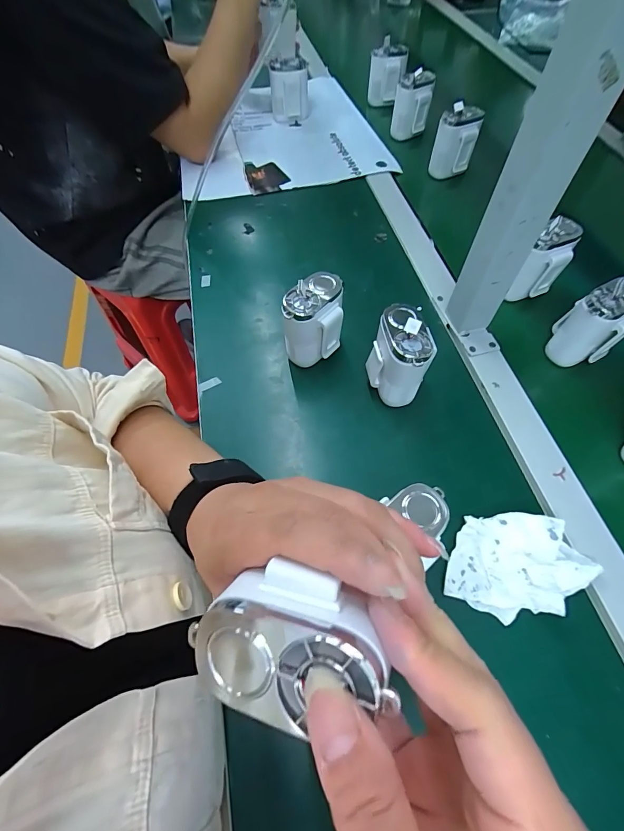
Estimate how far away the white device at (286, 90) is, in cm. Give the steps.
Edge pixels: (287, 59), (292, 125)
Real size ≈ 12.1 cm
Apparent size = √((292 - 287)² + (125 - 59)²) = 66 px
Focal length ≈ 370 px
Distance = focal length · real size / apparent size = 370 · 12.1 / 66 = 67.8 cm
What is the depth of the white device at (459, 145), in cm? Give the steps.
Edge pixels: (463, 101), (437, 180)
Real size ≈ 12.9 cm
Apparent size = √((463 - 437)² + (180 - 101)²) = 83 px
Distance = focal length · real size / apparent size = 370 · 12.9 / 83 = 57.5 cm
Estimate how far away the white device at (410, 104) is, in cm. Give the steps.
Edge pixels: (420, 66), (404, 141)
Real size ≈ 13.1 cm
Apparent size = √((420 - 404)² + (141 - 66)²) = 77 px
Distance = focal length · real size / apparent size = 370 · 13.1 / 77 = 62.9 cm
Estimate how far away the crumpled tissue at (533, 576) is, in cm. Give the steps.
Edge pixels: (445, 570), (602, 570)
Real size ≈ 12.7 cm
Apparent size = 602 - 445 = 157 px
Distance = focal length · real size / apparent size = 370 · 12.7 / 157 = 29.9 cm
